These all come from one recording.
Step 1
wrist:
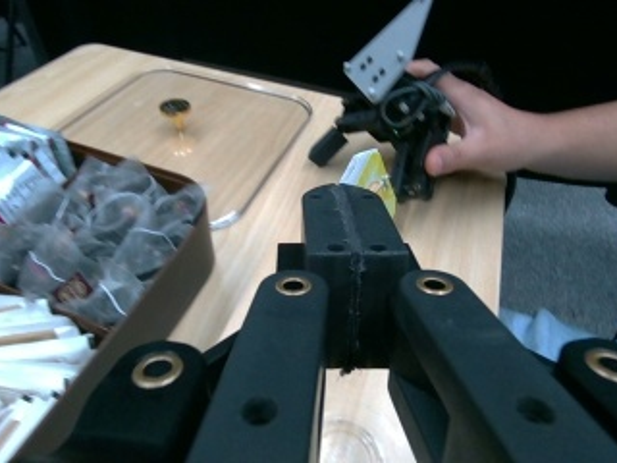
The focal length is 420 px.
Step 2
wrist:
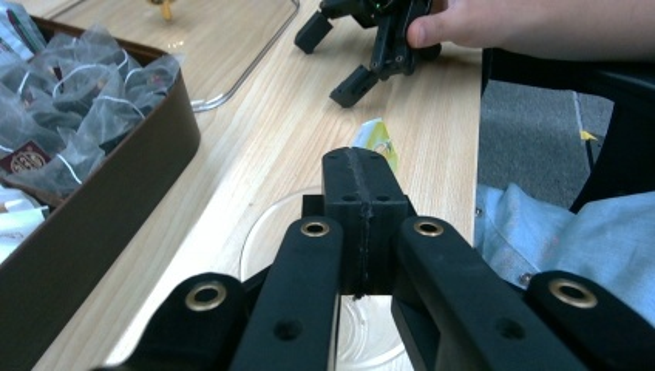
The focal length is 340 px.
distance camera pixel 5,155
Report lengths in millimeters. 178 mm
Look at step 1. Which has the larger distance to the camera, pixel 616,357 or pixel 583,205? pixel 583,205
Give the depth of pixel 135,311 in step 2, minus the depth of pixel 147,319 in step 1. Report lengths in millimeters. -62 mm
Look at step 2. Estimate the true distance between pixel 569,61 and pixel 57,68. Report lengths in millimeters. 448 mm
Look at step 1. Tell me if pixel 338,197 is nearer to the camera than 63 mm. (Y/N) N
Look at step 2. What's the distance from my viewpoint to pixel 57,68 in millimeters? 230 mm
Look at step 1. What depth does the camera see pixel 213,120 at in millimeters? 484 mm
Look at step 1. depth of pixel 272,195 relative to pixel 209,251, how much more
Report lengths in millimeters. 85 mm
